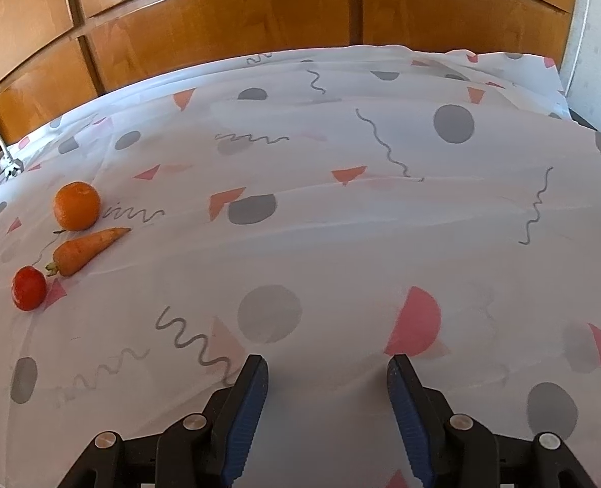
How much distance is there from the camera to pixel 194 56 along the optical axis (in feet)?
1.18

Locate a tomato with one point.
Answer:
(29, 287)

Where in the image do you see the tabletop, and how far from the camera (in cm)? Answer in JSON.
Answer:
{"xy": [384, 239], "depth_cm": 16.2}

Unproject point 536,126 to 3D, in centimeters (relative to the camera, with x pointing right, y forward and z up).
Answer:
(16.7, 16.7, 9.2)

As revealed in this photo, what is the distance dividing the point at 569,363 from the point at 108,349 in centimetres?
23.3

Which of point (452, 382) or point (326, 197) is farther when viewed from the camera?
point (326, 197)

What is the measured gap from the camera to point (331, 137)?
238 mm

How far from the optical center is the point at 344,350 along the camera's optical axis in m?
0.12

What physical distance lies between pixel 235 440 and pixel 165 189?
0.636 feet

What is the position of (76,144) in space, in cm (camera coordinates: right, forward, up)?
(-26.0, 28.2, 12.2)

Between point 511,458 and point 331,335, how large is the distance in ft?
0.29

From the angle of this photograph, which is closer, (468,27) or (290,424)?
(290,424)

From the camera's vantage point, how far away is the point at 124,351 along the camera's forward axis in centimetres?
13.3

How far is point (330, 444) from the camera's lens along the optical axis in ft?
0.32

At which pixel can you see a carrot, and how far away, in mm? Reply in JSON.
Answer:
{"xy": [88, 249], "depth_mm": 175}

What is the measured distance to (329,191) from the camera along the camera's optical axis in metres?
0.19

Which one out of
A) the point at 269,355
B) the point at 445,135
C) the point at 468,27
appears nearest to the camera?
the point at 269,355

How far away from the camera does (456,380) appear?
107mm

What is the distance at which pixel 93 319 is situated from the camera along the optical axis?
5.76 inches

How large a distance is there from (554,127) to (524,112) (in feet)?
0.08
